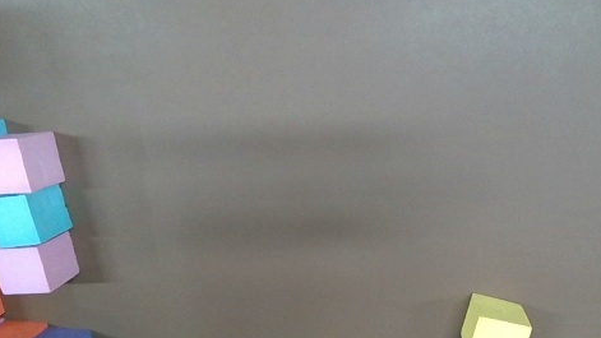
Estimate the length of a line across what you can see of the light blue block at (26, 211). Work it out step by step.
True span ≈ 6.1 cm
Edge pixels: (23, 194), (32, 245)
Span in pixels = √((32 − 23)² + (245 − 194)²) = 52 px
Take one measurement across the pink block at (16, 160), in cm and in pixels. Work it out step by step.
True span ≈ 6.7 cm
Edge pixels: (12, 134), (22, 193)
Span in pixels = √((22 − 12)² + (193 − 134)²) = 60 px
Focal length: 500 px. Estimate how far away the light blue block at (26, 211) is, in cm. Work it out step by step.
Distance from the camera = focal length × true span / span in pixels = 500 × 6.1 / 52 = 58.7 cm
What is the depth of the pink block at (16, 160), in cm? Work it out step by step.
Distance from the camera = focal length × true span / span in pixels = 500 × 6.7 / 60 = 55.8 cm
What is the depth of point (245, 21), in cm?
54.4
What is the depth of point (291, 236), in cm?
61.1
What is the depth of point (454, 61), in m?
0.538
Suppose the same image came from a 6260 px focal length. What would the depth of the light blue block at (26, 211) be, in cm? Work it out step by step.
Distance from the camera = focal length × true span / span in pixels = 6260 × 6.1 / 52 = 734.3 cm
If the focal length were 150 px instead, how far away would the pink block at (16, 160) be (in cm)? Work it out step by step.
Distance from the camera = focal length × true span / span in pixels = 150 × 6.7 / 60 = 16.8 cm
